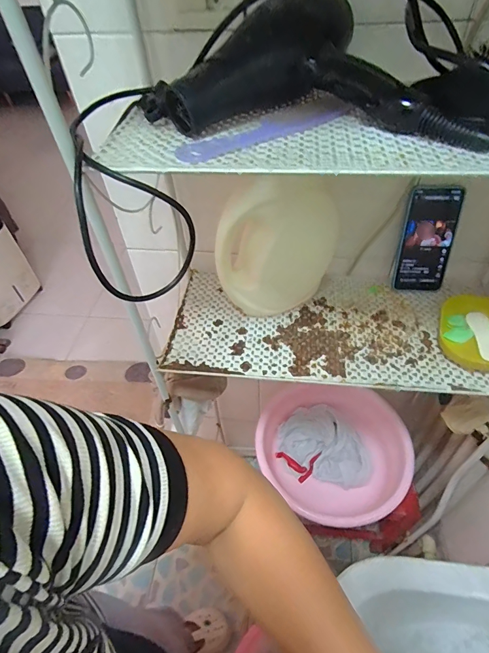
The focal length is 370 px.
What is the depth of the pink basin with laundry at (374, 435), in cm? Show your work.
Edge pixels: (255, 453), (414, 453)
Real span across the view ≈ 39.6 cm
Apparent span = 414 − 255 = 159 px
Depth = focal length × real span / apparent span = 370 × 39.6 / 159 = 92.2 cm
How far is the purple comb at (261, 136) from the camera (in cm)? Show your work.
Edge pixels: (176, 157), (346, 105)
Real span across the view ≈ 18.1 cm
Apparent span = √((346 − 176)² + (157 − 105)²) = 178 px
Depth = focal length × real span / apparent span = 370 × 18.1 / 178 = 37.6 cm
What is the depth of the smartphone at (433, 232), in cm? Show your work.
Edge pixels: (440, 186), (415, 290)
Real span across the view ≈ 18.0 cm
Apparent span = √((440 − 415)² + (290 − 186)²) = 107 px
Depth = focal length × real span / apparent span = 370 × 18.0 / 107 = 62.2 cm
